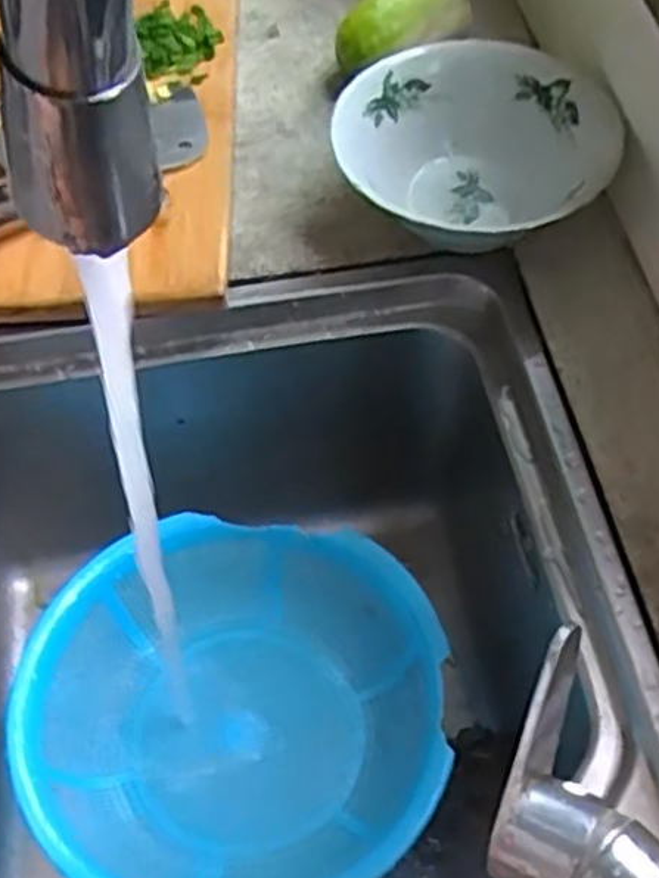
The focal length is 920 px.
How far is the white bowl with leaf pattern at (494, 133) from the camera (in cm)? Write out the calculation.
Endpoints: (331, 144), (625, 144)
Actual size: about 18.1 cm
Apparent size = 625 - 331 = 294 px
Distance from the camera = focal length * actual size / apparent size = 920 * 18.1 / 294 = 56.6 cm
